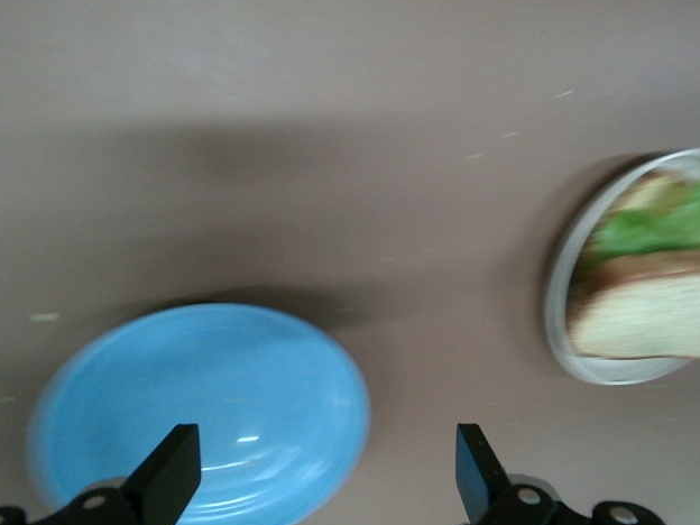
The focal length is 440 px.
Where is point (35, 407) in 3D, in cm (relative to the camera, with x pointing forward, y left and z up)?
(27.5, 19.9, -9.2)

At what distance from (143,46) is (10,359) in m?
0.199

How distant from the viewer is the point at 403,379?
0.342 metres

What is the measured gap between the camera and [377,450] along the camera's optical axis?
360mm

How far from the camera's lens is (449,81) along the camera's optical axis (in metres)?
0.273

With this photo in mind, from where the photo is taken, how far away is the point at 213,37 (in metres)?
0.233

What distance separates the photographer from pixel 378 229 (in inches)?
11.57

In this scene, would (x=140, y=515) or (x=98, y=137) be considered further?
(x=98, y=137)

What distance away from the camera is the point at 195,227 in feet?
0.863

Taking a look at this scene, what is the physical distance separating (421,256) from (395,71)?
123mm

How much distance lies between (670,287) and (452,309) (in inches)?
6.24

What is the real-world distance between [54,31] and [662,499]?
0.702m

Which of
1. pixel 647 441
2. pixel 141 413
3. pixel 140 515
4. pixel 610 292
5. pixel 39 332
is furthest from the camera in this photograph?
pixel 647 441

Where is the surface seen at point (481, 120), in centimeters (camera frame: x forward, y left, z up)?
(28.7, -8.7, 9.4)

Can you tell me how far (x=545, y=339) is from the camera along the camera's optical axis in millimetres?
367

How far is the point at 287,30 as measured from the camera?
24.1 cm

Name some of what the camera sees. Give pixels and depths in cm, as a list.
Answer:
- blue plate [202,404]: 29.7 cm

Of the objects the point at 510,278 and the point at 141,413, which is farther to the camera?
the point at 510,278
